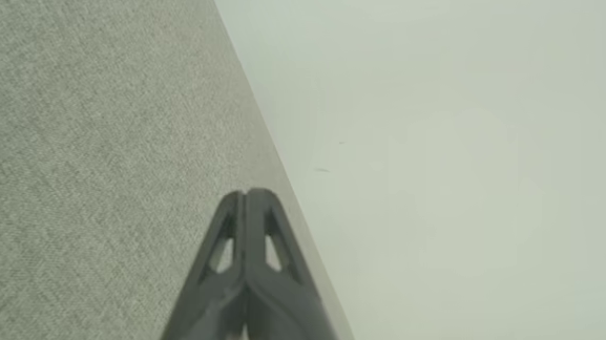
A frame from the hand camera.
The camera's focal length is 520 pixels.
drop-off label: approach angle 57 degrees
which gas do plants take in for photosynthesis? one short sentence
Plants take in carbon dioxide for photosynthesis.
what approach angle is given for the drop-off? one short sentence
The approach angle is 57 degrees.
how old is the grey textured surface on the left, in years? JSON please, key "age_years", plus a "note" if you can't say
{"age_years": null, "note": "can't tell the age from a photo"}
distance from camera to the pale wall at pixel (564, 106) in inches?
It's 25.2in away.
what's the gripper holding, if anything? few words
nothing, it's empty
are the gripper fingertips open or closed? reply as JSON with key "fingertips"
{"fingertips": "closed"}
